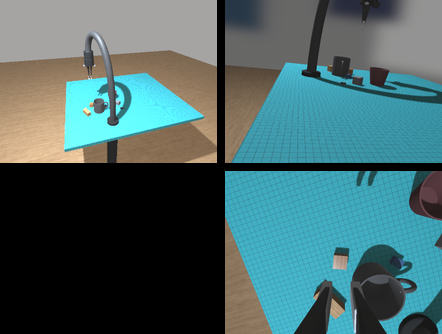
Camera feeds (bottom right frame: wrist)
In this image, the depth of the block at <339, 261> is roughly 35 cm.
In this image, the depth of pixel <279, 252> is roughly 38 cm.
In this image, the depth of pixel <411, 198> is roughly 33 cm.
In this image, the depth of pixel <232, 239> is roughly 123 cm.
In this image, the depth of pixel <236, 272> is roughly 127 cm.
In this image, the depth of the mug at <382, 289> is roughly 38 cm.
